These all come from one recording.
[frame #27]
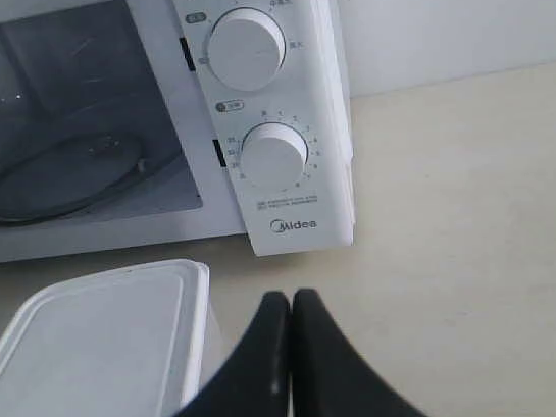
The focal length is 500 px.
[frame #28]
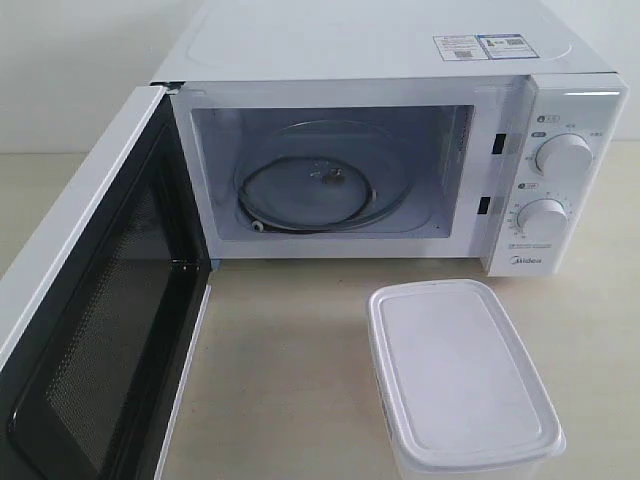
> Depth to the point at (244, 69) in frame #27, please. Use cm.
30.1 centimetres
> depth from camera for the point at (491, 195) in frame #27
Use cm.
42.7 centimetres
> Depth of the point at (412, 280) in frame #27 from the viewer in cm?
36.6 centimetres
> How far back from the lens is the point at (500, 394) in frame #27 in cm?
28.0 centimetres
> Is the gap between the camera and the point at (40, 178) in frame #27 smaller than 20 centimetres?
No
